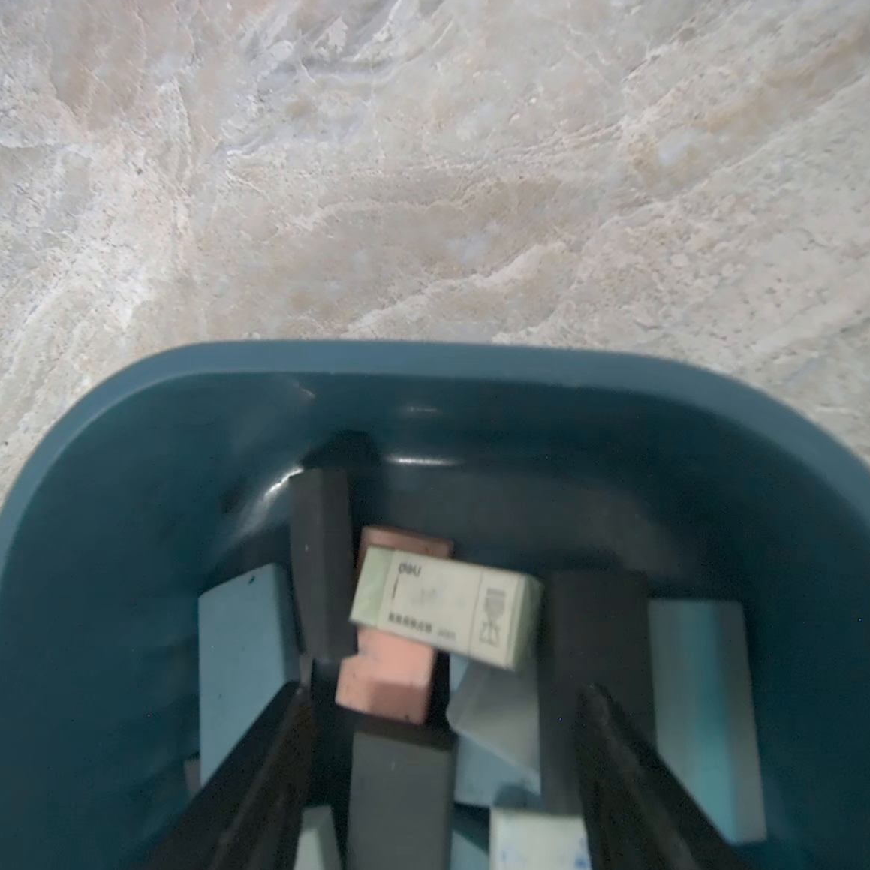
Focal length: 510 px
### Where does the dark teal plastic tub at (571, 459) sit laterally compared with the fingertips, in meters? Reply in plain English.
The TCP must translate sideways to align with the dark teal plastic tub at (571, 459), by 0.031m right.

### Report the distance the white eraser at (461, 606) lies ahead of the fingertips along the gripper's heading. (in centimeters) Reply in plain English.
The forward offset of the white eraser at (461, 606) from the gripper's fingertips along the gripper's axis is 1.9cm.

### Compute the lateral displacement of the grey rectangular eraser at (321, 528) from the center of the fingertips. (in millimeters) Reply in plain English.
The lateral move that lines the hand up with the grey rectangular eraser at (321, 528) is 33mm left.

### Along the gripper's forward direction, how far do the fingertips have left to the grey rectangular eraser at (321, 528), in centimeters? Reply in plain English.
Measured along the approach axis, the fingertips are short of the grey rectangular eraser at (321, 528) by 4.1cm.

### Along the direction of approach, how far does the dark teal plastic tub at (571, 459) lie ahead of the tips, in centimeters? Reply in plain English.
Looking down the gripper's axis, the fingertips are behind the dark teal plastic tub at (571, 459) by 5.0cm.

